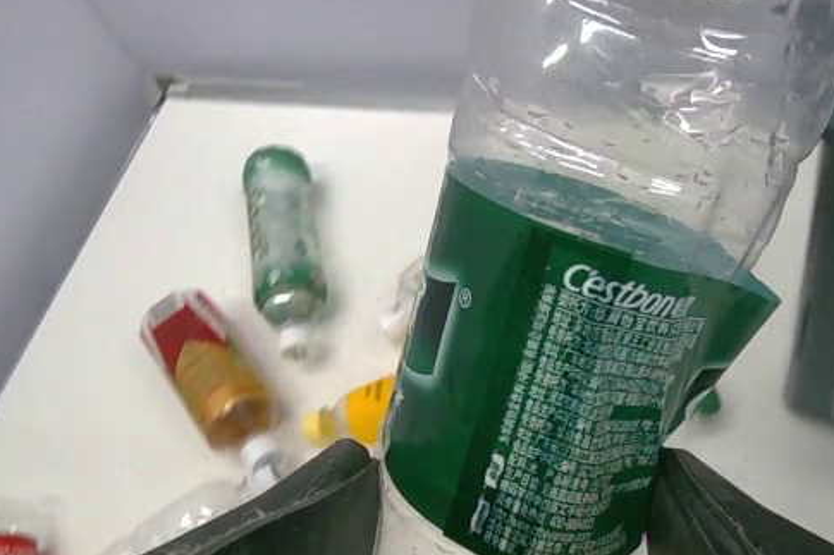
(1) I'm wondering whether the green label at column 575, row 332 is less wide than 2 cm.
a. Yes
b. No
Solution: b.
(2) What depth does the camera see the yellow bottle at column 353, row 418 at?
a. 105.8 cm
b. 58.5 cm
Solution: b.
